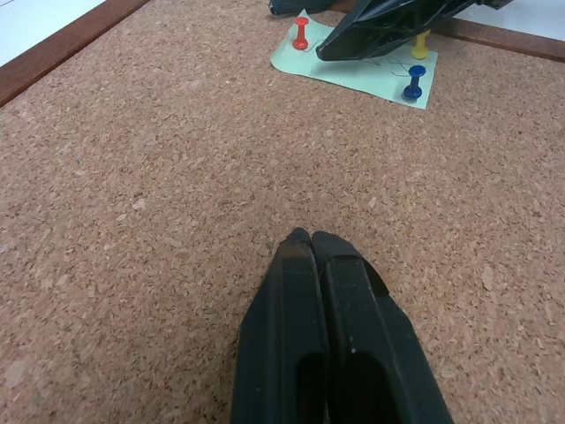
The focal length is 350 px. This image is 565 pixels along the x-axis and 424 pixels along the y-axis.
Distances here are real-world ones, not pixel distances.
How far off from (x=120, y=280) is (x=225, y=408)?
1.77 inches

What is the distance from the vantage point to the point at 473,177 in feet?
0.41

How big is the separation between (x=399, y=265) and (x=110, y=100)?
129 millimetres

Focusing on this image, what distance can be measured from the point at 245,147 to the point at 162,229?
1.72 inches

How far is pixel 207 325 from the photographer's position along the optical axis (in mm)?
91

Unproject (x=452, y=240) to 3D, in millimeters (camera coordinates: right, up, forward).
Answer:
(54, -8, 110)

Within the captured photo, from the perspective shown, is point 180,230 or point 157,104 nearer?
point 180,230

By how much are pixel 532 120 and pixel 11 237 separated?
0.654 ft

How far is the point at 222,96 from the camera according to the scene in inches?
5.75

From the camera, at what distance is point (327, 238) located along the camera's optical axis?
9.8 centimetres

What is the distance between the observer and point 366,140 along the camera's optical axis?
135 millimetres

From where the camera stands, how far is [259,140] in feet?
0.43

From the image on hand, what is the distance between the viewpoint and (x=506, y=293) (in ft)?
0.33

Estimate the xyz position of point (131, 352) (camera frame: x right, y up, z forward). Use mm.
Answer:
(-38, -34, 86)

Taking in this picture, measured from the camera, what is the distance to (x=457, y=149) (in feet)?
0.44

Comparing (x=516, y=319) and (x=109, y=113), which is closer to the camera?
(x=516, y=319)

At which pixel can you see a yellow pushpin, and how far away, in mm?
(421, 41), 162 mm

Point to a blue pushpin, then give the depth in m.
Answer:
[414, 80], 0.144 m

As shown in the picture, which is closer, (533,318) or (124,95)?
(533,318)
